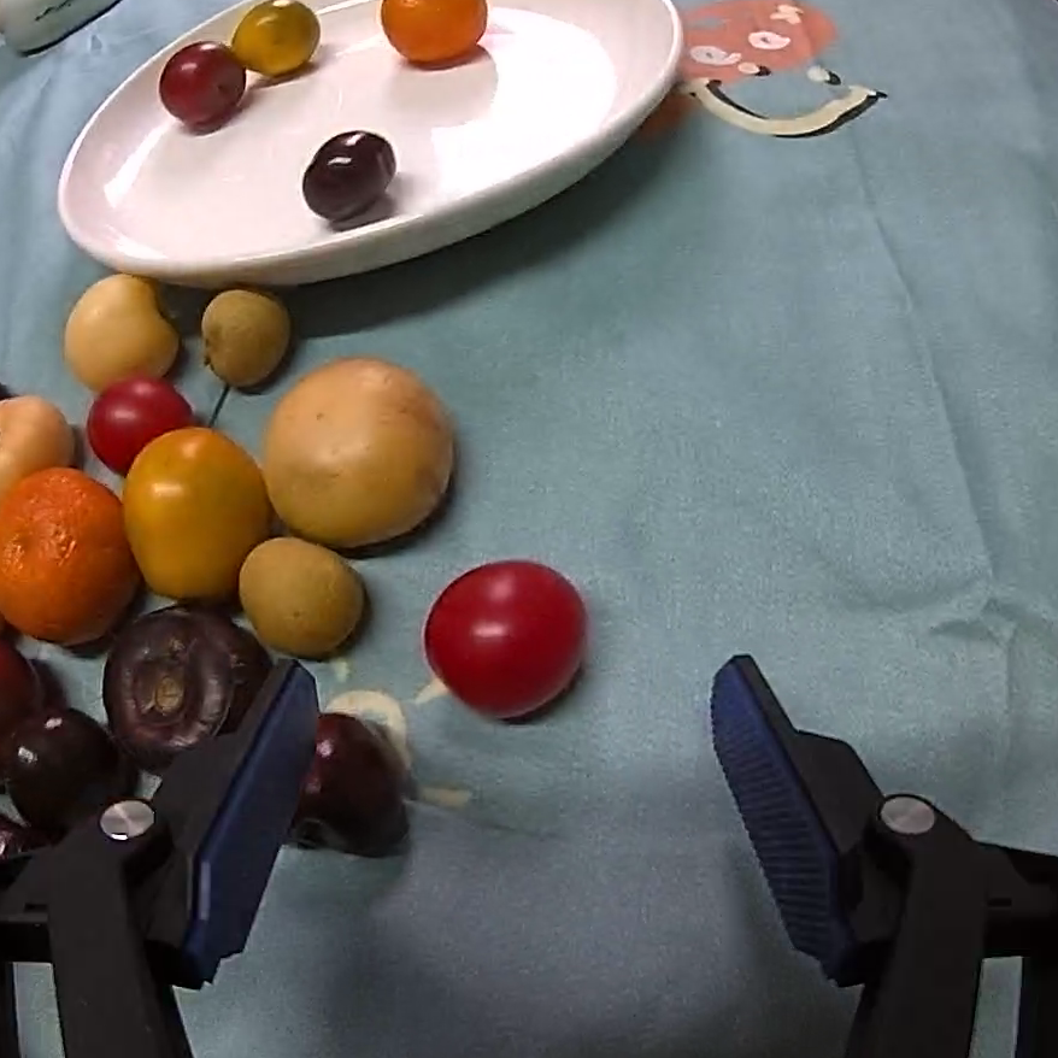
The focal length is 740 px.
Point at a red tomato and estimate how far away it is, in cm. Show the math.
Location: (505, 638)
Edges: (448, 691), (569, 582)
Apparent size = √((569 − 448)² + (691 − 582)²) = 163 px
Physical size ≈ 3.2 cm
Distance = focal length × physical size / apparent size = 740 × 3.2 / 163 = 14.5 cm
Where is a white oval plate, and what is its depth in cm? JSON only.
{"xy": [591, 58], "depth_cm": 26.6}
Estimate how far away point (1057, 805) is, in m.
0.113
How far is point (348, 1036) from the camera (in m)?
0.113
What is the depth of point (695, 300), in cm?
20.0
